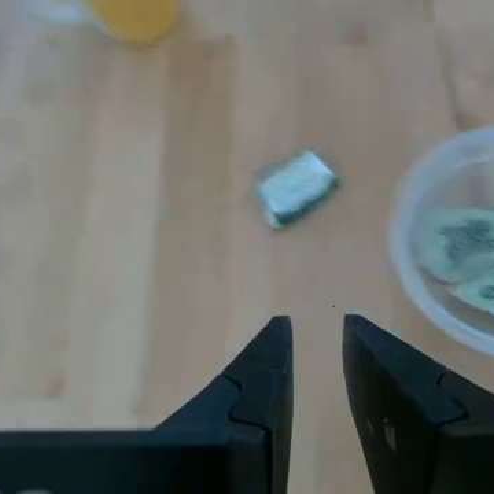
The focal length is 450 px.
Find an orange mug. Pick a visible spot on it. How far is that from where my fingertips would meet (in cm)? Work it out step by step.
Where the fingertips would meet: at (314, 329), depth ≈ 11.0 cm
Orange mug: at (136, 21), depth ≈ 30.7 cm
Ahead = object depth − fingertip depth = 30.7 − 11.0 = 19.7 cm
Right of the fingertips ≈ -10.5 cm
Down from the fingertips ≈ -18.0 cm
Total distance = √(ahead² + right² + down²) = √(19.7² + (-10.5)² + (-18.0)²) = 28.7 cm
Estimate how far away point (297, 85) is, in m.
0.30
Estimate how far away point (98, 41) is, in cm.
33.9
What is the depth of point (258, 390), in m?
0.07
